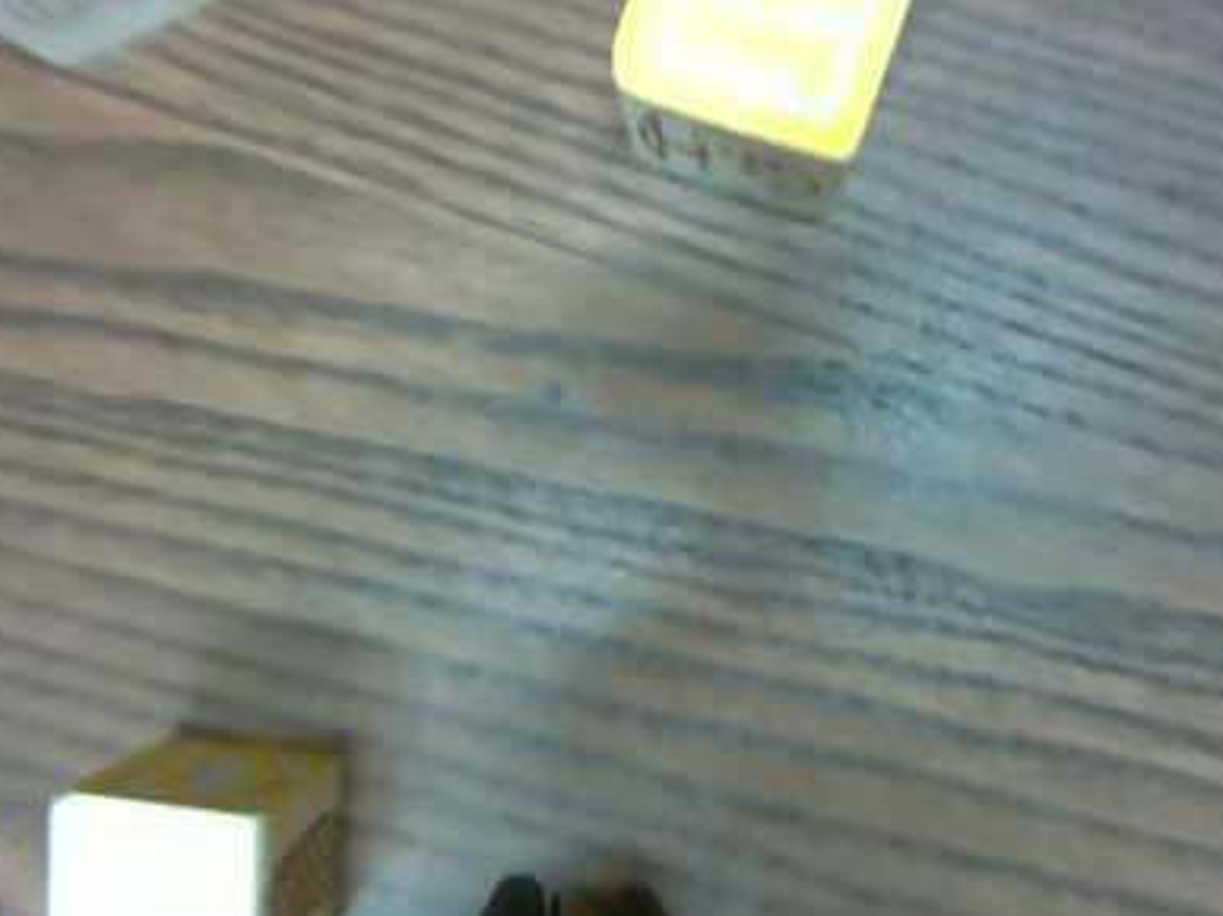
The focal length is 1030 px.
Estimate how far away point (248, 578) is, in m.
0.16
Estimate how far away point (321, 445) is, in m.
0.16
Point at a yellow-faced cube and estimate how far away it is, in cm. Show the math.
Position in the image: (191, 832)
Edge pixels: (52, 881), (340, 881)
Size in the image = 340 − 52 = 288 px
Real size ≈ 4.1 cm
Depth = focal length × real size ÷ size in the image = 1030 × 4.1 ÷ 288 = 14.7 cm
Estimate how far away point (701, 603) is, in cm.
15.6
